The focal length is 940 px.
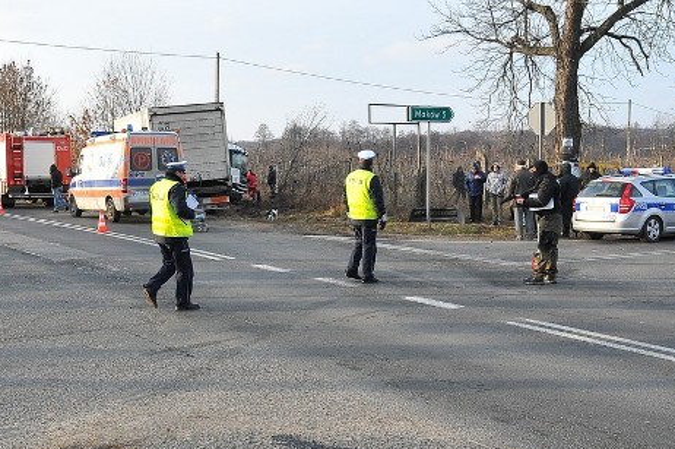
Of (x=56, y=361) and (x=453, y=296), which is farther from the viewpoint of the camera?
(x=453, y=296)

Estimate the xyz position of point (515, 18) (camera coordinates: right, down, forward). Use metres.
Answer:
(5.05, -5.85, 27.04)

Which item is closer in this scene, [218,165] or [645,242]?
[645,242]

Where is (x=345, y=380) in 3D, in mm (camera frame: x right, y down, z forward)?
(65, 1265, 7597)

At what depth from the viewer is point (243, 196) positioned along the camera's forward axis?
115 ft

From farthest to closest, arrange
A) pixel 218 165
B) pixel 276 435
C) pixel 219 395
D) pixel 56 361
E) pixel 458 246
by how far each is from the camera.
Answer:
pixel 218 165 → pixel 458 246 → pixel 56 361 → pixel 219 395 → pixel 276 435

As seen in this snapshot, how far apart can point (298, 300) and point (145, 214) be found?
1945 cm

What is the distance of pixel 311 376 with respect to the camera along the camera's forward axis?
7769 millimetres

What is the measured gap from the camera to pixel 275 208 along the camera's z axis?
32899 millimetres

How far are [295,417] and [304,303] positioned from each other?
5529 mm

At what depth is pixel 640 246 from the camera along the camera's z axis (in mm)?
21037

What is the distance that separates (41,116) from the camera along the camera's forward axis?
211 ft

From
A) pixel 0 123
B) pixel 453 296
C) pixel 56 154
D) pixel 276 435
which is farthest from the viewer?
pixel 0 123

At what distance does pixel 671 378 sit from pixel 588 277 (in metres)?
7.40

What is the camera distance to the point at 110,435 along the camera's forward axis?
6045 mm

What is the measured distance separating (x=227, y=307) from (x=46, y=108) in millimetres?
56576

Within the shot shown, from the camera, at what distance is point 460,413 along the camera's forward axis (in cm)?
657

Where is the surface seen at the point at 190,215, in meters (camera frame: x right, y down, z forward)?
(-1.80, -0.11, 11.60)

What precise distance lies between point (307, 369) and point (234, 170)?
92.8ft

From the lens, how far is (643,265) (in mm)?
16823

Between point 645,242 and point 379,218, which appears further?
point 645,242

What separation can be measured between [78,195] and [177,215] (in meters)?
21.1

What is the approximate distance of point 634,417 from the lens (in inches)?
254
